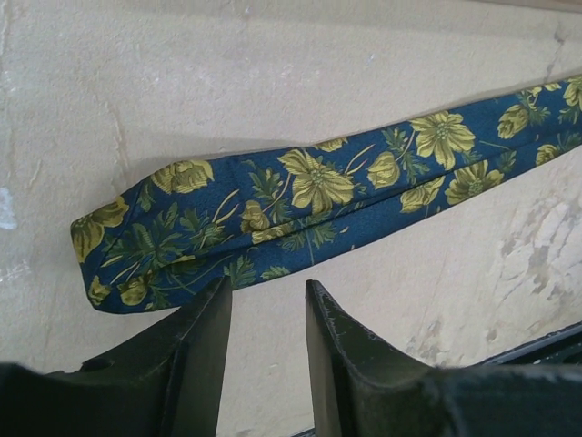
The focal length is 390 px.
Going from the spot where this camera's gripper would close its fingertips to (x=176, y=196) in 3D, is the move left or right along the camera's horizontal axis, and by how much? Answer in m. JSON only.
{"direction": "left", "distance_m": 0.043}

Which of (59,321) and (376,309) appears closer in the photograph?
(59,321)

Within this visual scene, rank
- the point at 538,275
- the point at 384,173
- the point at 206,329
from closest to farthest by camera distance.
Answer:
the point at 206,329 < the point at 384,173 < the point at 538,275

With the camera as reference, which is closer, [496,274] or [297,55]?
[297,55]

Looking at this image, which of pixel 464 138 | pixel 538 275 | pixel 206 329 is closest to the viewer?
pixel 206 329

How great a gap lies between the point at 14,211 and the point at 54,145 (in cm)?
3.2

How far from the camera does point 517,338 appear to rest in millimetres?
354

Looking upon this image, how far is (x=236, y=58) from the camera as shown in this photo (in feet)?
0.59

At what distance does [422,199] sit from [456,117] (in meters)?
0.05

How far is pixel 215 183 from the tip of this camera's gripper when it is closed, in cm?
6.0

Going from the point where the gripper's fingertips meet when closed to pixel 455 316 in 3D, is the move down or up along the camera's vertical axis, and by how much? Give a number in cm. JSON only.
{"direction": "down", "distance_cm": 5.1}

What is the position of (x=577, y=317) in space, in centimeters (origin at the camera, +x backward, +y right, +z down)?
(-39.2, 28.7, 9.9)

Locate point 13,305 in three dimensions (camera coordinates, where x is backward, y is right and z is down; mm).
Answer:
(-169, -122, 38)

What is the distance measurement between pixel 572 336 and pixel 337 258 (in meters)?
0.31

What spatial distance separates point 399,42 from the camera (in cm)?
21.5

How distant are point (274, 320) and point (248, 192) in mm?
85

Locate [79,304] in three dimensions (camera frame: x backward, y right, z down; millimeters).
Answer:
(-181, -99, 40)

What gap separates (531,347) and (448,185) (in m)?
0.23

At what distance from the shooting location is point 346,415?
0.07 meters

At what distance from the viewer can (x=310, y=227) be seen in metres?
0.21

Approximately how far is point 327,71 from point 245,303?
0.13 meters

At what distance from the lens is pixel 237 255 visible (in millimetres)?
197

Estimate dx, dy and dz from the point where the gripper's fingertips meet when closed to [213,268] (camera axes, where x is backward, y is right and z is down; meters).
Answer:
(-0.045, -0.030, -0.001)

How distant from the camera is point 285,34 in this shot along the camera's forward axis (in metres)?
0.19

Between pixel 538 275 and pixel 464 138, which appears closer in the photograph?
pixel 464 138

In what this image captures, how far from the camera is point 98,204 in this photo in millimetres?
172

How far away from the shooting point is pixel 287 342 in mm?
241
